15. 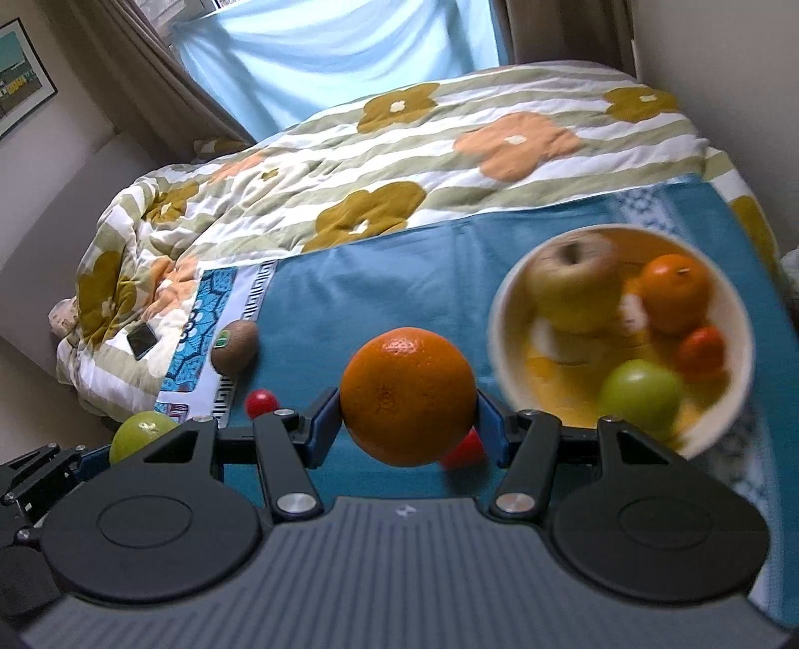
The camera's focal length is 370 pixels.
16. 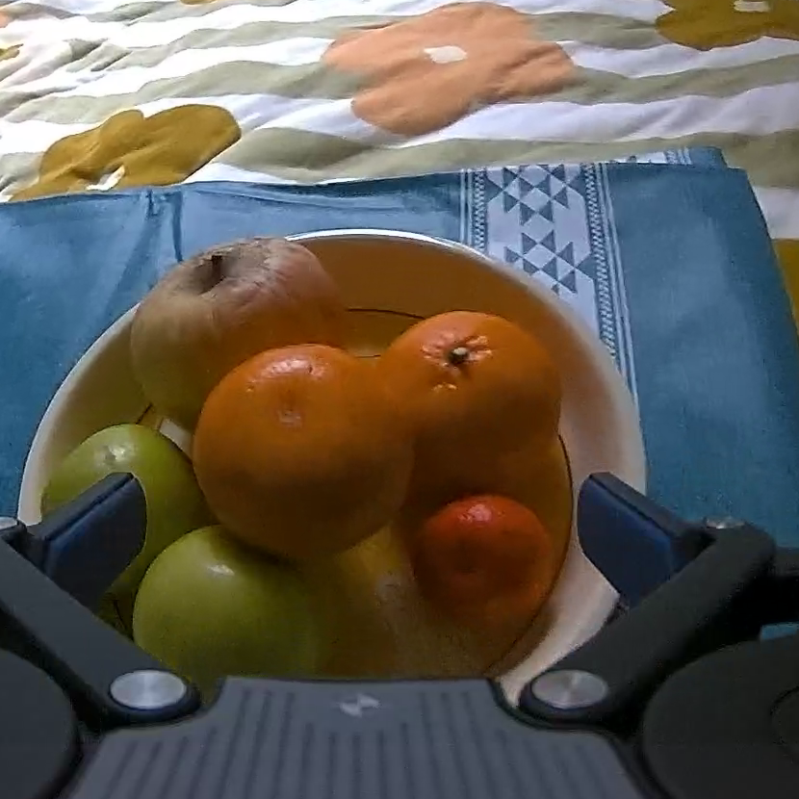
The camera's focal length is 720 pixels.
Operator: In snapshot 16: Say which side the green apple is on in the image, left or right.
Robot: Left
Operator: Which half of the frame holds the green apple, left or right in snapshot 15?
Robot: Right
